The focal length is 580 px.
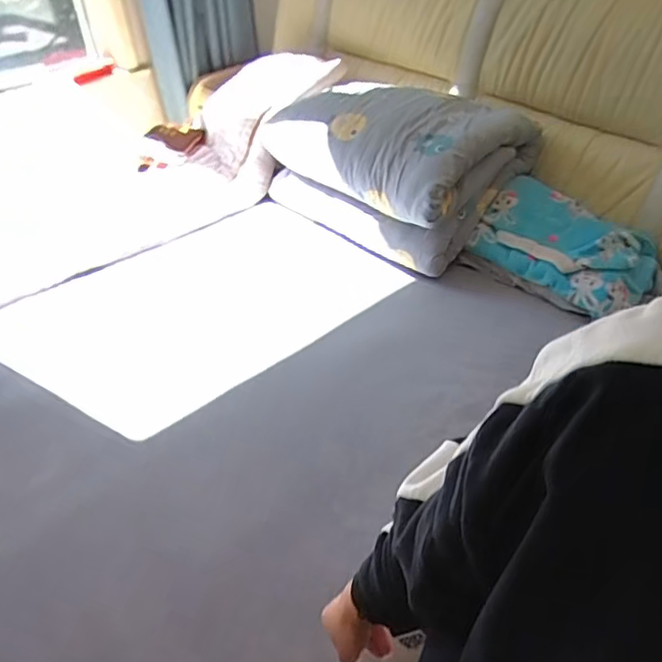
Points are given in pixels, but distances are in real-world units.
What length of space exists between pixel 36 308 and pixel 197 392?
0.53 meters

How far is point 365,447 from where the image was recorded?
3.711 ft

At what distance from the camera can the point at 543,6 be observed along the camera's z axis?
52.46 inches

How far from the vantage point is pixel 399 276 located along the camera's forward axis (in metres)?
1.58

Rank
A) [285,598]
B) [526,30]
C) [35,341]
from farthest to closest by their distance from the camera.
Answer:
[35,341] > [526,30] > [285,598]

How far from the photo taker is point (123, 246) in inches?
86.83

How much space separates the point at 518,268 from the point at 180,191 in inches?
47.87

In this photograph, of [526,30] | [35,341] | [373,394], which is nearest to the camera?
[373,394]

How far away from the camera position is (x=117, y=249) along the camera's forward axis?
2.21m

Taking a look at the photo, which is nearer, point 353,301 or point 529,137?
point 529,137

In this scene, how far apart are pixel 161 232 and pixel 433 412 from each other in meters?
1.38

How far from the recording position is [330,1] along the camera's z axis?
2019 millimetres

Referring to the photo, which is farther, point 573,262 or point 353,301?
point 353,301

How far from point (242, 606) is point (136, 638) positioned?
0.16 m

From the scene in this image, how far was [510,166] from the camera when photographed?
1490mm

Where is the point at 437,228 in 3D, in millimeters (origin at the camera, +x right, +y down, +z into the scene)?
(259, -250, 1408)

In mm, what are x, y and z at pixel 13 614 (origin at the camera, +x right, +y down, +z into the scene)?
(-484, 431, 883)

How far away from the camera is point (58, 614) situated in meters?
0.88

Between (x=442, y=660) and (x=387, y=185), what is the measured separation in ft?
3.78

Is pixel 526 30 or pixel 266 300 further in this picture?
pixel 266 300

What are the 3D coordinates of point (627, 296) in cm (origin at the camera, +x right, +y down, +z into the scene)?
(67.2, -7.9, 130.2)

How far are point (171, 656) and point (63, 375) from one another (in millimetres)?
1019

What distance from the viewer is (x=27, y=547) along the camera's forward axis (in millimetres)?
953
